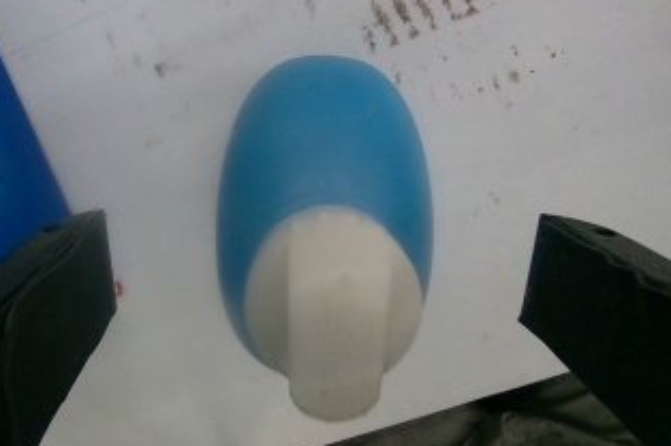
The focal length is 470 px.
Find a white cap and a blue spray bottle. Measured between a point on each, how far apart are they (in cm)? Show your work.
White cap: at (334, 301), depth ≈ 7.7 cm
Blue spray bottle: at (323, 229), depth ≈ 8.5 cm
Offset across the image ≈ 1.2 cm
Depth offset = 8.5 - 7.7 = 0.8 cm
Straight-line distance = sqrt(offset across the image^2 + depth offset^2) = sqrt(1.2^2 + 0.8^2) = 1.4 cm
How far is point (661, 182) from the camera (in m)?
0.260
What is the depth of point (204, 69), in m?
0.260
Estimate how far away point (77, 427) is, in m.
0.310
